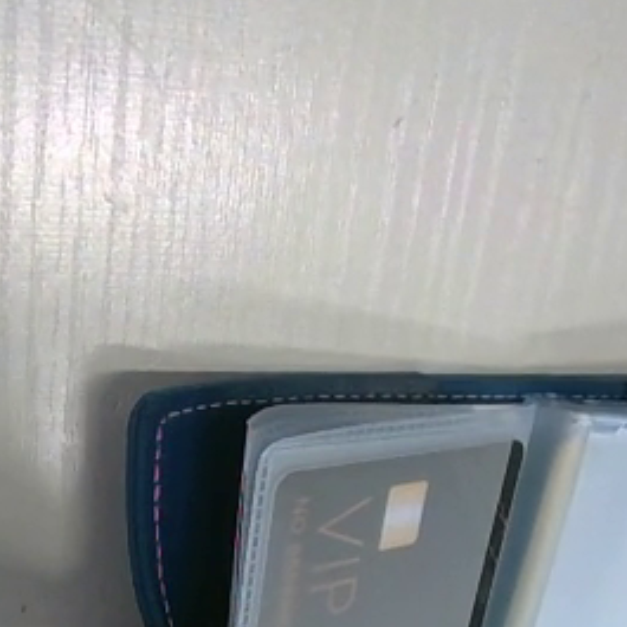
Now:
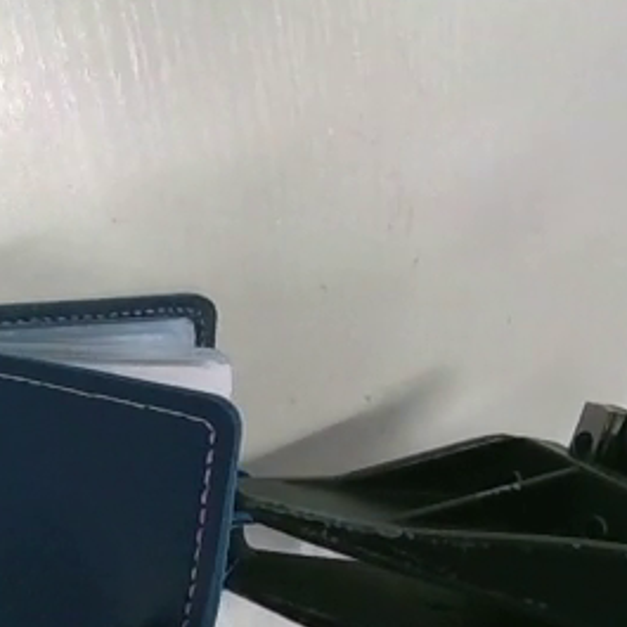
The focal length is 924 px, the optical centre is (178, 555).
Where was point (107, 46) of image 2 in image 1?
out of view
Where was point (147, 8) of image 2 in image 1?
out of view
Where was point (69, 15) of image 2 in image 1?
out of view
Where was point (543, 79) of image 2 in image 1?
out of view
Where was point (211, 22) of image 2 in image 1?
out of view
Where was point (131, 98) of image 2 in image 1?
out of view
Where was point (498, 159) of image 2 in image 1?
out of view
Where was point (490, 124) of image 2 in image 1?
out of view
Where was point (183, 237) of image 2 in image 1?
out of view
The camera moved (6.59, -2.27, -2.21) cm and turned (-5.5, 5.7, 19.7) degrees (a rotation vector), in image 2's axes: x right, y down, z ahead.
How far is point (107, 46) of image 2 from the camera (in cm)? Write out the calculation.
In image 1: out of view, so can't triangulate
Estimated depth ≈ 16.3 cm
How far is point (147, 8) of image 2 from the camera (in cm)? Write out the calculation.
In image 1: out of view, so can't triangulate
Estimated depth ≈ 16.5 cm
